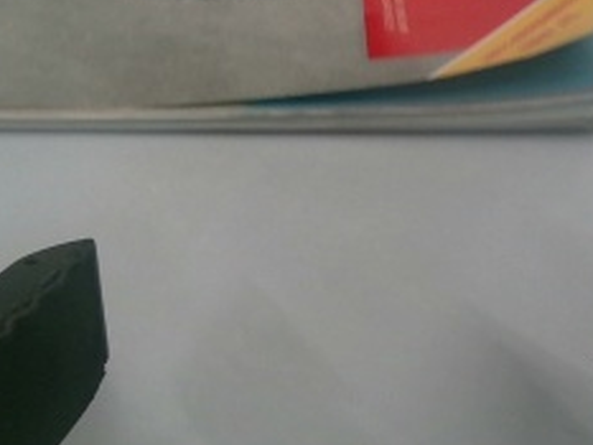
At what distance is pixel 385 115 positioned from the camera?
13.8 cm

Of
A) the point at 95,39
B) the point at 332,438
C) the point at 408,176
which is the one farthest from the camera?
the point at 95,39

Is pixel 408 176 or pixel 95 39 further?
pixel 95 39

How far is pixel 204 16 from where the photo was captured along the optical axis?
15.9cm

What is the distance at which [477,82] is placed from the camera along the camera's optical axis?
0.14 metres

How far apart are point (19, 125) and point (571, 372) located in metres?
0.14

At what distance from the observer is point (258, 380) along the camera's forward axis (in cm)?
11.3

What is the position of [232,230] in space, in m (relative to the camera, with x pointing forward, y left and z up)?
(0.129, 0.015, -0.002)

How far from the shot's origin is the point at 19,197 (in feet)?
0.44

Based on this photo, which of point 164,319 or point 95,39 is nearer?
point 164,319

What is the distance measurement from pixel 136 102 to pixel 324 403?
0.09 metres

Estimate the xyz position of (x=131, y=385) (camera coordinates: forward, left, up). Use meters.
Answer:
(0.113, 0.034, -0.033)

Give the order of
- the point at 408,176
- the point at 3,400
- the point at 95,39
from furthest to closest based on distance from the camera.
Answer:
the point at 95,39 > the point at 408,176 > the point at 3,400

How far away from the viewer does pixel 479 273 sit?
12.3 centimetres

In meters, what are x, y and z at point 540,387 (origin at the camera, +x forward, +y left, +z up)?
(0.111, -0.050, -0.034)

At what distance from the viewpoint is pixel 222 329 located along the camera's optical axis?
0.387 feet

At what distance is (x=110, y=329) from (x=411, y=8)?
11.6cm

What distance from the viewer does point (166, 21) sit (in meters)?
0.16

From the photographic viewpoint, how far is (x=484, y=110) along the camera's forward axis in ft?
0.44

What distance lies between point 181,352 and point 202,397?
0.01 meters

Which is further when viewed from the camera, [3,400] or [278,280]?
[278,280]

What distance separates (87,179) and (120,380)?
2.01 inches
